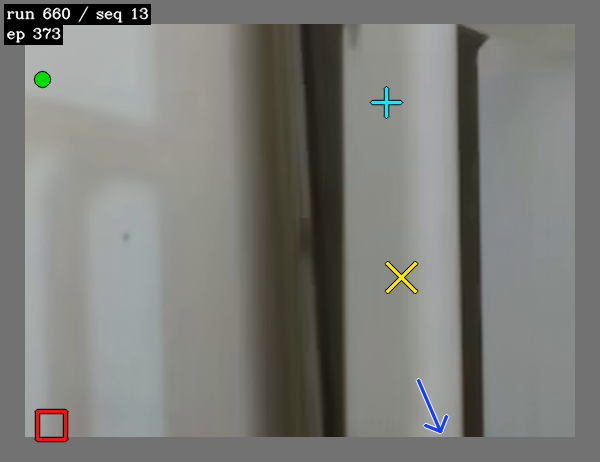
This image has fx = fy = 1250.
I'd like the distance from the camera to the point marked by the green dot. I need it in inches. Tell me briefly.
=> Somewhere near 6.4 inches.
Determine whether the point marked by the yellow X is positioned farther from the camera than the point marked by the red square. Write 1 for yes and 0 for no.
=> 0
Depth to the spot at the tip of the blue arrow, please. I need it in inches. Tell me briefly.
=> About 4.1 inches from the camera.
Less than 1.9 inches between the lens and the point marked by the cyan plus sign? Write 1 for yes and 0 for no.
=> 0
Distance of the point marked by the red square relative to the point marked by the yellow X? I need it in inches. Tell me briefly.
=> Around 2.5 inches, point to point.
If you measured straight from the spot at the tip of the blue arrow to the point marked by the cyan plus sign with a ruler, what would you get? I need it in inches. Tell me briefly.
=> 1.2 inches
